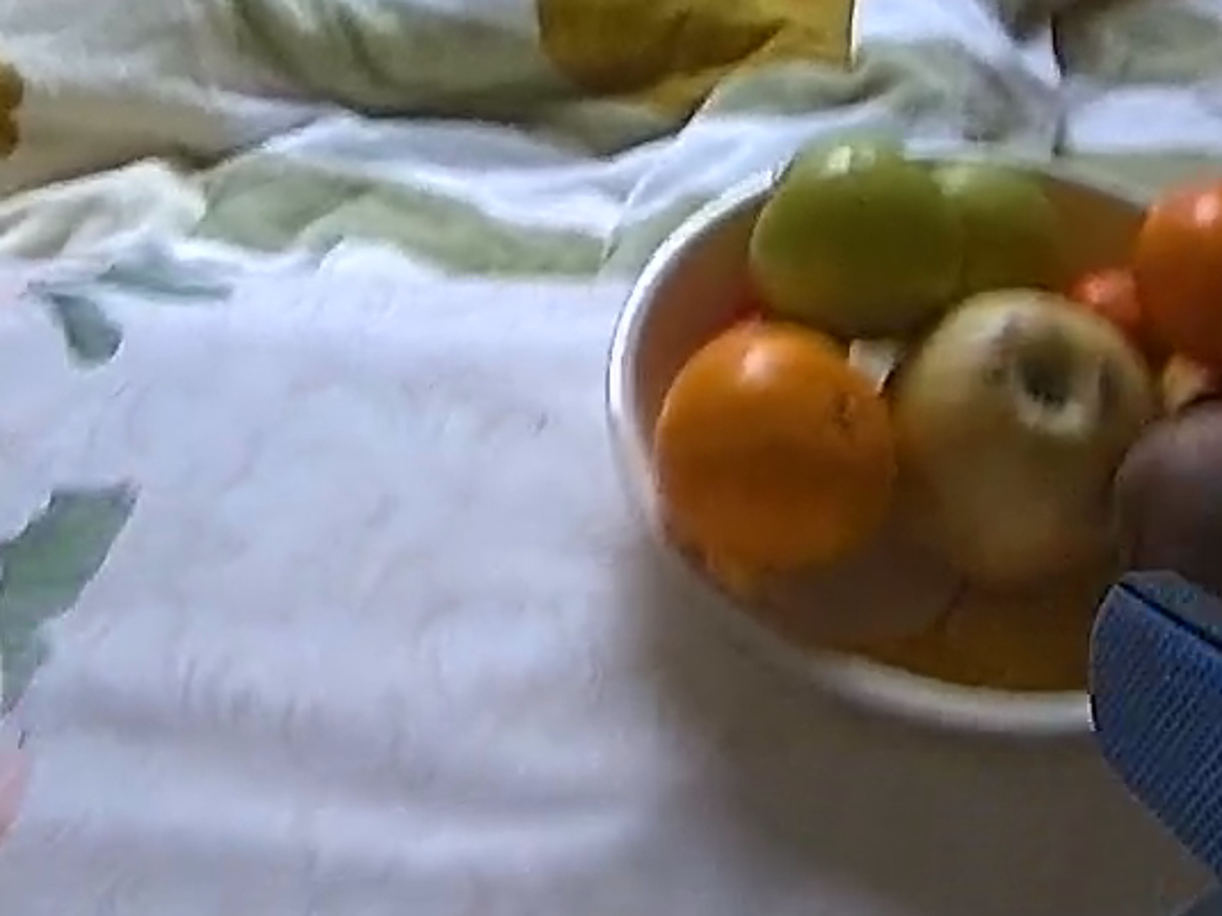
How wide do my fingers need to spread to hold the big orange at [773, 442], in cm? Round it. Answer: around 5 centimeters
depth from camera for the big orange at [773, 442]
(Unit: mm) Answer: around 361 millimeters
